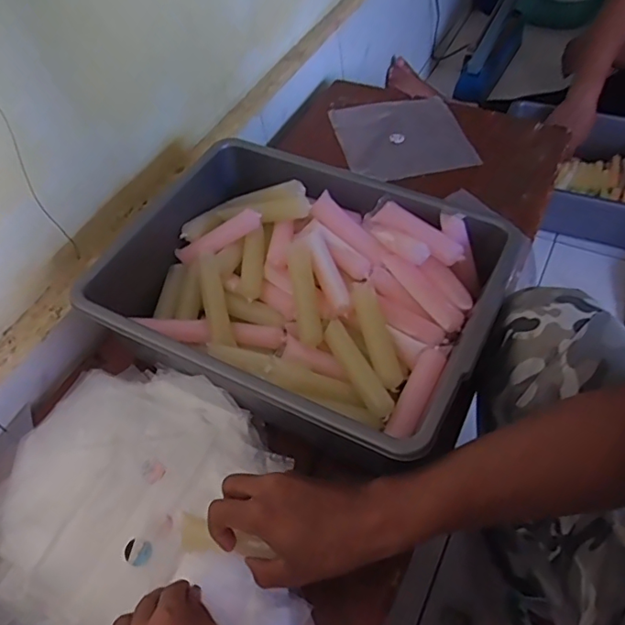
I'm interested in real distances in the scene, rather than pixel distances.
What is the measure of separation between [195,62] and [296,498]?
620mm

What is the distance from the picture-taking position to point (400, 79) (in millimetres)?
1278

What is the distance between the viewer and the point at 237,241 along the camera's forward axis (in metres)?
0.639

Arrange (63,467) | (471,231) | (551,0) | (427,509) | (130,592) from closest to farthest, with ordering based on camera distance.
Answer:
1. (427,509)
2. (130,592)
3. (63,467)
4. (471,231)
5. (551,0)

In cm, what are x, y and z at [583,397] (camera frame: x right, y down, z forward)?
(21.5, 6.9, 44.1)

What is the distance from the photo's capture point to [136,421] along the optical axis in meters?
0.558

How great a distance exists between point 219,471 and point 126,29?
1.784 ft

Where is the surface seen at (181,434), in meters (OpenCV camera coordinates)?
(-0.137, 0.128, 0.547)

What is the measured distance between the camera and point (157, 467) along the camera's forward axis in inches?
20.71

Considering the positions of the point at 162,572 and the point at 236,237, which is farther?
the point at 236,237

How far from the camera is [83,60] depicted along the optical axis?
640 millimetres

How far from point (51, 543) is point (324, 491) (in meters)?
0.266

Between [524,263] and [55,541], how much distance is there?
64.2 centimetres

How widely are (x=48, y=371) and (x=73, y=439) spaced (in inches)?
4.39

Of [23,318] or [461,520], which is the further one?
[23,318]

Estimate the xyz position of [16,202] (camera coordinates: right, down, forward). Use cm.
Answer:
(-32.1, -11.7, 56.9)

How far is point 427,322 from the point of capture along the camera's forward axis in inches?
22.84

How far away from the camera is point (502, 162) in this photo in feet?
2.753

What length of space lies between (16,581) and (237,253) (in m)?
0.401

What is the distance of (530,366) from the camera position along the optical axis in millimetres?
498

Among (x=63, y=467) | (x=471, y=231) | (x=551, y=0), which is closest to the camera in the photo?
(x=63, y=467)

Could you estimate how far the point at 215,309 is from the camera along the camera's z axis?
24.01 inches

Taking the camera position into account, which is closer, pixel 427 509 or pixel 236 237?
pixel 427 509
